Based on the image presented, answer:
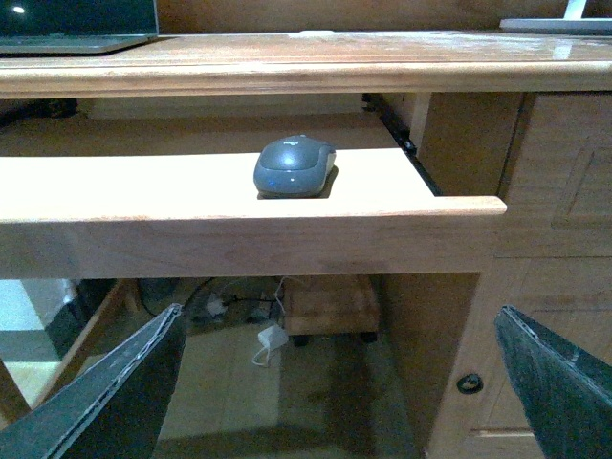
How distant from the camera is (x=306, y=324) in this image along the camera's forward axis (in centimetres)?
106.0

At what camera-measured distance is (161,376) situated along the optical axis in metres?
0.086

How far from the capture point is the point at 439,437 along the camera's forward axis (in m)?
0.690

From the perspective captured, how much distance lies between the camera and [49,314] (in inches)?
38.97

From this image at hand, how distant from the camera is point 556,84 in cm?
34.3

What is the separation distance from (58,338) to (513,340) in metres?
1.203

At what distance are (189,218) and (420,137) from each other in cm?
27.4

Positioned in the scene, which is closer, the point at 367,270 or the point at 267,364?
the point at 367,270

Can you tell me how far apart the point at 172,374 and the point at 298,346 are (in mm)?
1042

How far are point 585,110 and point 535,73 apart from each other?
0.082 meters

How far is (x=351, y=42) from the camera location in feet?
1.791

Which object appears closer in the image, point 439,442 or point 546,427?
point 546,427

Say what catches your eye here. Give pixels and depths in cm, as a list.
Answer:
- wooden box (330, 306): 108.7 cm
- desk cabinet (535, 240): 46.1 cm

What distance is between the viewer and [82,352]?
103.6 centimetres

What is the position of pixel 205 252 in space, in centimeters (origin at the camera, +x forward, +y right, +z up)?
(24.5, -6.5, -1.2)

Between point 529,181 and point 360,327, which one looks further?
point 360,327

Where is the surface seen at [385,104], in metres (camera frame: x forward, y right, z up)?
(0.451, 0.094, 0.154)

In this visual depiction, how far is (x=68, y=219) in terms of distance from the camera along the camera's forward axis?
0.761 ft
